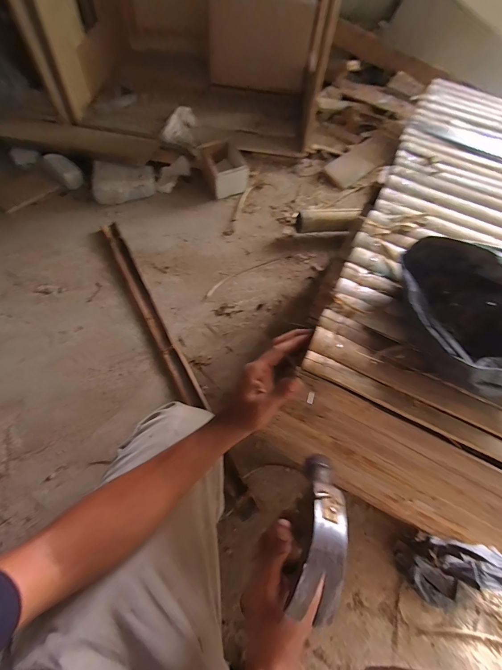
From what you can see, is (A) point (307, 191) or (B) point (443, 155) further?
(A) point (307, 191)

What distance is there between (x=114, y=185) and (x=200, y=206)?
304mm

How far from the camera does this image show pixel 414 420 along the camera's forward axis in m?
0.300

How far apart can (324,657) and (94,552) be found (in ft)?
1.718

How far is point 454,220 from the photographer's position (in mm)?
441

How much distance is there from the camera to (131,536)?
34.1 cm

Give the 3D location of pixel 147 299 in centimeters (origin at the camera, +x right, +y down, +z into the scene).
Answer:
(-29.8, -10.4, 87.3)

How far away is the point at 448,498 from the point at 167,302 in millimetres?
765

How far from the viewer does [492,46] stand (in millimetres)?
1375

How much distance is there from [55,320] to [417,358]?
0.902 m

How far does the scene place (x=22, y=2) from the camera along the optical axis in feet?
3.025

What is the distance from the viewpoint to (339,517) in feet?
0.843

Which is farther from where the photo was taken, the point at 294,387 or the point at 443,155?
the point at 443,155

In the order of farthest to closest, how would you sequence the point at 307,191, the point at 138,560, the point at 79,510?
the point at 307,191 > the point at 138,560 > the point at 79,510

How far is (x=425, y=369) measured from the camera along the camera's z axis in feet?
1.049

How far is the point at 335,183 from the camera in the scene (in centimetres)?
117.0

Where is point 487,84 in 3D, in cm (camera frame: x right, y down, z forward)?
(116.2, -122.6, 148.1)

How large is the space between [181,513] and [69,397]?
50.5 cm

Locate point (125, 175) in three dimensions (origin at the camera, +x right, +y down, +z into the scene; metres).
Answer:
(-0.444, -0.562, 1.067)

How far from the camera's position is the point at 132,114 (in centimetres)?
125.7

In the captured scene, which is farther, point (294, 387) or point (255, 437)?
point (255, 437)

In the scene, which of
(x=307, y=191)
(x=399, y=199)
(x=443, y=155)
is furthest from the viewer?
(x=307, y=191)

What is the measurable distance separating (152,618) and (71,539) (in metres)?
0.130
